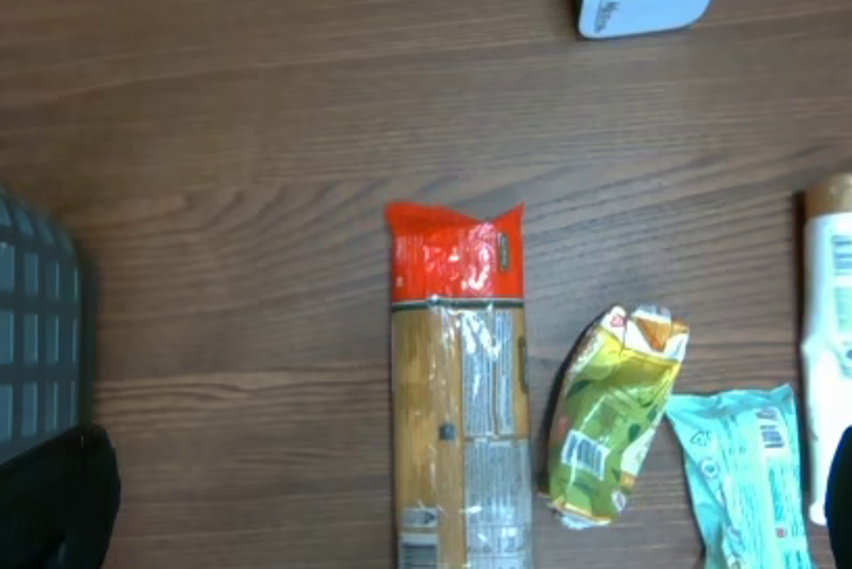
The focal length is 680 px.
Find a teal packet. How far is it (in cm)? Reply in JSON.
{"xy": [734, 424], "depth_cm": 41.6}
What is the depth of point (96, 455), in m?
0.092
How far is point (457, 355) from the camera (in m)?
0.408
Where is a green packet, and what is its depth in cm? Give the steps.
Position in the image: (628, 357)
Edges: (563, 522), (647, 306)
Size in the image = √((647 − 563)² + (522 − 306)²) = 232 px
Physical size ≈ 13.4 cm
Distance from the camera = focal length × physical size / size in the image = 680 × 13.4 / 232 = 39.3 cm
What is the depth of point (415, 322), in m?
0.418
